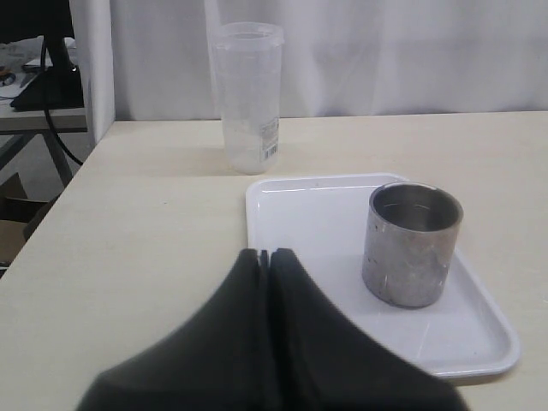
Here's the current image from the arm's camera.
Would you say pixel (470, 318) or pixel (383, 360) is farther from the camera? pixel (470, 318)
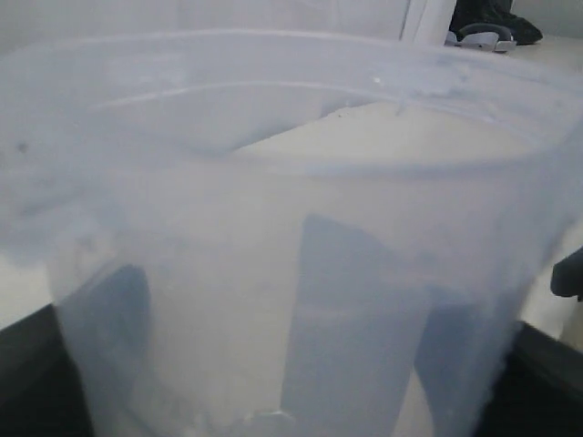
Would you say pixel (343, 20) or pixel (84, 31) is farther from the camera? pixel (343, 20)
